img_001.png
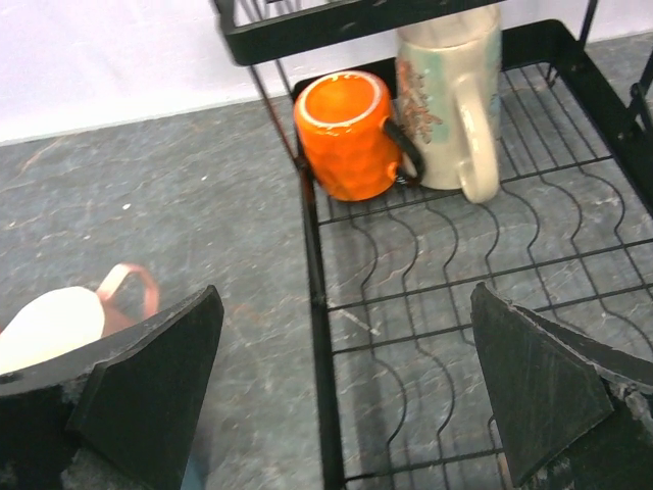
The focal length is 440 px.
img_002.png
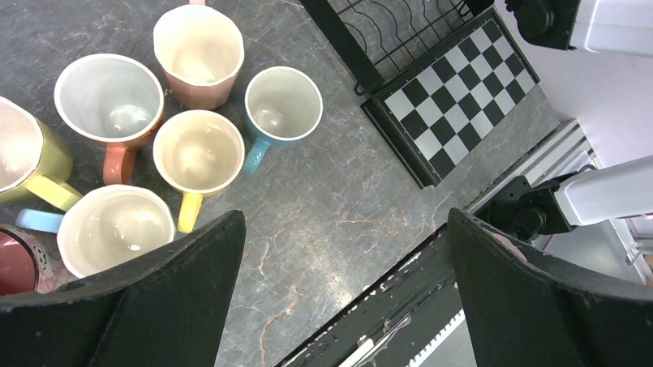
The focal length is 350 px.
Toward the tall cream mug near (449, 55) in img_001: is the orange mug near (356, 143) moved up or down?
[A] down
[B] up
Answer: B
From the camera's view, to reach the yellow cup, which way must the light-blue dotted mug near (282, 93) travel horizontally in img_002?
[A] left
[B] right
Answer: A
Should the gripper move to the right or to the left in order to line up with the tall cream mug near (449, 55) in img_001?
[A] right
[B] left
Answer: A
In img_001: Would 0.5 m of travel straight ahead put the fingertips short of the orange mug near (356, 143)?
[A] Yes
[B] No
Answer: B
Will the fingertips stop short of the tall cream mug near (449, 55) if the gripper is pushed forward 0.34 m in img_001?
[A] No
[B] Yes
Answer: A
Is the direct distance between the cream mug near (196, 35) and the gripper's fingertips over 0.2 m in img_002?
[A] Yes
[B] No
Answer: A
